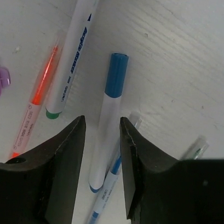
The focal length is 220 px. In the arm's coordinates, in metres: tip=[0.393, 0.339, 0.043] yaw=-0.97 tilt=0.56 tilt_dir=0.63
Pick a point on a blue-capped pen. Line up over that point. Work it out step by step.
Blue-capped pen: pixel (110, 106)
Where the gripper would land: (103, 110)
Offset right in the image ~ 0.005 m
Offset up in the image ~ 0.002 m
Image right, in the arm's axes = (cos(yaw), sin(yaw)) = (cos(-0.97), sin(-0.97)) = (0.565, -0.825)
Image up, in the arm's axes = (-sin(yaw), cos(yaw)) = (0.825, 0.565)
Move = offset right * image right + offset up * image up = 0.005 * (0.565, -0.825) + 0.002 * (0.825, 0.565) = (0.004, -0.003) m
Goal = tip + move = (0.393, 0.339) + (0.004, -0.003) = (0.397, 0.336) m
Distance to move = sqrt(0.004**2 + (-0.003)**2) = 0.005 m
Already lined up (within 0.02 m)? 0.005 < 0.02, so yes
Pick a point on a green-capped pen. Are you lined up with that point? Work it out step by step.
Green-capped pen: pixel (79, 34)
Where the gripper would land: (103, 110)
Offset right in the image ~ -0.016 m
Offset up in the image ~ 0.057 m
Image right, in the arm's axes = (cos(yaw), sin(yaw)) = (cos(-0.97), sin(-0.97)) = (0.565, -0.825)
Image up, in the arm's axes = (-sin(yaw), cos(yaw)) = (0.825, 0.565)
Move = offset right * image right + offset up * image up = -0.016 * (0.565, -0.825) + 0.057 * (0.825, 0.565) = (0.038, 0.045) m
Goal = tip + move = (0.393, 0.339) + (0.038, 0.045) = (0.431, 0.384) m
Distance to move = sqrt(0.038**2 + 0.045**2) = 0.059 m
Lined up (within 0.02 m)? 0.059 >= 0.02, so no
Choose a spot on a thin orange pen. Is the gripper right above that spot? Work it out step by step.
Thin orange pen: pixel (38, 100)
Where the gripper would land: (103, 110)
Offset right in the image ~ -0.049 m
Offset up in the image ~ 0.010 m
Image right, in the arm's axes = (cos(yaw), sin(yaw)) = (cos(-0.97), sin(-0.97)) = (0.565, -0.825)
Image up, in the arm's axes = (-sin(yaw), cos(yaw)) = (0.825, 0.565)
Move = offset right * image right + offset up * image up = -0.049 * (0.565, -0.825) + 0.010 * (0.825, 0.565) = (-0.019, 0.046) m
Goal = tip + move = (0.393, 0.339) + (-0.019, 0.046) = (0.374, 0.385) m
Distance to move = sqrt((-0.019)**2 + 0.046**2) = 0.050 m
Lined up (within 0.02 m)? 0.050 >= 0.02, so no
